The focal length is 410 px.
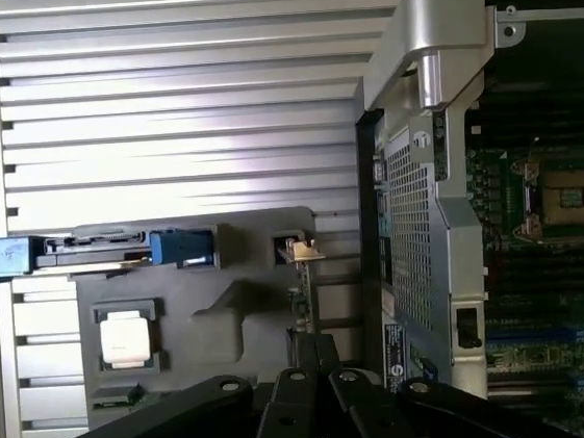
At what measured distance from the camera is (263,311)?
1.167 feet

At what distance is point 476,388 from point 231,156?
26.0 cm

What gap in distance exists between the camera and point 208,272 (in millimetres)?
356

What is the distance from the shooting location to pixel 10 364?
0.36 metres

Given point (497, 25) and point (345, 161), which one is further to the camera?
point (345, 161)

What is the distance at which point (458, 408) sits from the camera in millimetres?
95

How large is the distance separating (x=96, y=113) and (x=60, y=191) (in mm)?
78

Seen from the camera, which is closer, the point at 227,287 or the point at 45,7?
the point at 227,287

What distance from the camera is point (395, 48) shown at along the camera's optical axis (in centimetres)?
22.7

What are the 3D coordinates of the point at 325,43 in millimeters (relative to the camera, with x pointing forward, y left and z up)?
(365, -29, 155)

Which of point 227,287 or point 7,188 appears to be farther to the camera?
point 7,188

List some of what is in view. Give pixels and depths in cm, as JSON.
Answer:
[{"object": "cpu", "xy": [125, 340], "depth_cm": 33.9}, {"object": "holder", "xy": [228, 319], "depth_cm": 22.1}, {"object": "case", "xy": [417, 235], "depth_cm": 24.5}, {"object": "socket", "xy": [569, 197], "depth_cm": 35.3}, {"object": "drive", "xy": [95, 250], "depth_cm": 21.1}]

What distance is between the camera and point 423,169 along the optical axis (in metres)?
0.23

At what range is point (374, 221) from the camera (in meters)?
0.35

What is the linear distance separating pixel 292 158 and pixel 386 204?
98 mm

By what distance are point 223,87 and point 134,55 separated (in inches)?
3.34

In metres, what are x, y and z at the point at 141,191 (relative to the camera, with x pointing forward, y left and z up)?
(0.364, 0.136, 0.024)

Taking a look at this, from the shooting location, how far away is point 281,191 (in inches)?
14.42
